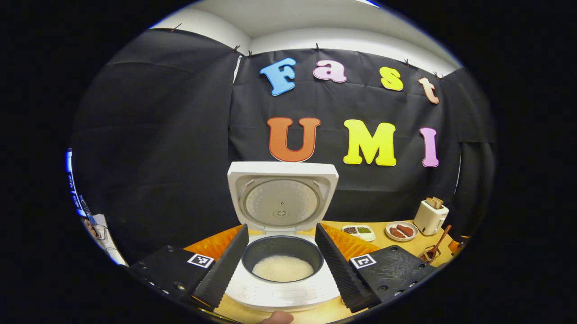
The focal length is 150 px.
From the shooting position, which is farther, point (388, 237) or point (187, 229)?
point (187, 229)

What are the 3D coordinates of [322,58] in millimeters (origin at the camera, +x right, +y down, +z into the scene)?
(237, -823, 708)

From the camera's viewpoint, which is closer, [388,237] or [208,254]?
[208,254]

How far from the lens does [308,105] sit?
768mm

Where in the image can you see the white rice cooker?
[281,292]

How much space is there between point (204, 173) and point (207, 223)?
35.4 cm

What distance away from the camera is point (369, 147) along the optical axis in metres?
0.707

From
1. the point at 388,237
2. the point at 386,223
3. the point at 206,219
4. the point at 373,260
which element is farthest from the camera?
the point at 206,219

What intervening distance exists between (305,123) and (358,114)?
0.318 metres

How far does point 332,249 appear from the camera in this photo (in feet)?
0.305

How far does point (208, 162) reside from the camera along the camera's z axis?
2.353 feet

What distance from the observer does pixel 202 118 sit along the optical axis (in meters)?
0.657

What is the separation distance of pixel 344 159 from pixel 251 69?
3.111ft

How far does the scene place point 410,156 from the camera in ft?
2.064

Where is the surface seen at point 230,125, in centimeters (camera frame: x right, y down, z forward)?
(-36.6, -27.9, 83.0)

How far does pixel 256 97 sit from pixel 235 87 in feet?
0.654

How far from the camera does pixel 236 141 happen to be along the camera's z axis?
831 millimetres

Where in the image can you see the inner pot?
[283,267]

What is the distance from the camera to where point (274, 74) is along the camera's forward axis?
2.577 feet
